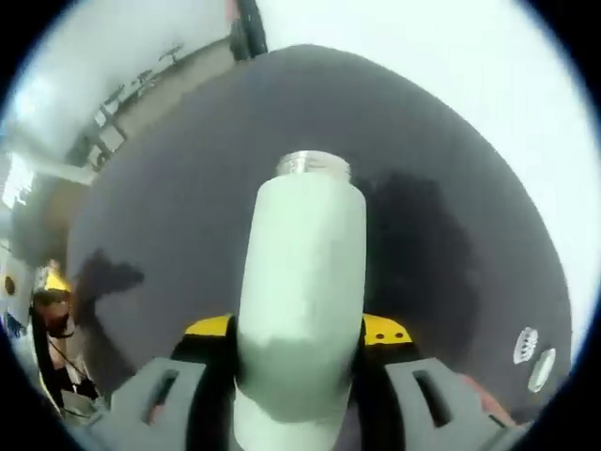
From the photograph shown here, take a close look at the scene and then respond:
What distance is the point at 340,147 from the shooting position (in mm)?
168

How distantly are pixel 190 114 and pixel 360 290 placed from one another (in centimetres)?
30.1

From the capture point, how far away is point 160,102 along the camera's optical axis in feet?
1.330

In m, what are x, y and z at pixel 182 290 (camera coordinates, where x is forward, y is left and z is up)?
(0.133, 0.094, -0.053)

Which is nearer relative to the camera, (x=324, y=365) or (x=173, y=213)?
(x=324, y=365)

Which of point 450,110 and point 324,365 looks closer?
point 324,365

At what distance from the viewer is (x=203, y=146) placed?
0.189 meters

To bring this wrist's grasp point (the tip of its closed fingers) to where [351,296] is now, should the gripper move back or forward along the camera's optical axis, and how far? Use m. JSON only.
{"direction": "back", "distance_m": 0.046}

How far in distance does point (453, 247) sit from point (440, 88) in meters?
0.260

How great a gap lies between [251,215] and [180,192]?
0.085 m

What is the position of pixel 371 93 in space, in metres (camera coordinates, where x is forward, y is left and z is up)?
(0.200, -0.091, 0.168)

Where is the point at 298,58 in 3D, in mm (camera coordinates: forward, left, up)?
(258, 3, 294)

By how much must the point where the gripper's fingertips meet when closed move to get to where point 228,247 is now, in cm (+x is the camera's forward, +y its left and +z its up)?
(1.6, 6.5, 3.8)

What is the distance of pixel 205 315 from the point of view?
0.409 ft

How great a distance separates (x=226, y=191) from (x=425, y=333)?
0.196 meters

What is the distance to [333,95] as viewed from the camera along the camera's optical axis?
201mm

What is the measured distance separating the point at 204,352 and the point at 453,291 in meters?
0.165

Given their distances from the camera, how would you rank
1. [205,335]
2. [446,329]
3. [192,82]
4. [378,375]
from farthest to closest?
[192,82], [446,329], [205,335], [378,375]

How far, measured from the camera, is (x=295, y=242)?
0.273ft

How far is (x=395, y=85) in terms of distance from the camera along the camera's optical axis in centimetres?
20.9

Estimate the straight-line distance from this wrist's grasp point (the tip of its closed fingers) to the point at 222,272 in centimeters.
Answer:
7.2

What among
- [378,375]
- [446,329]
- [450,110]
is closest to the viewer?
[378,375]

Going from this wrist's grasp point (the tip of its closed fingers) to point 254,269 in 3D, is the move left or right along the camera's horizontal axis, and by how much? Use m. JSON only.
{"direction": "left", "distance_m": 0.032}

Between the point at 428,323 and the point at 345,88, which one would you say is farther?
the point at 345,88

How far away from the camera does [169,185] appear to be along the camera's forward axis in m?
0.174

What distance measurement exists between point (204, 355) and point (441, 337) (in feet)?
0.502

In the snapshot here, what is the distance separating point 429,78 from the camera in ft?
0.643
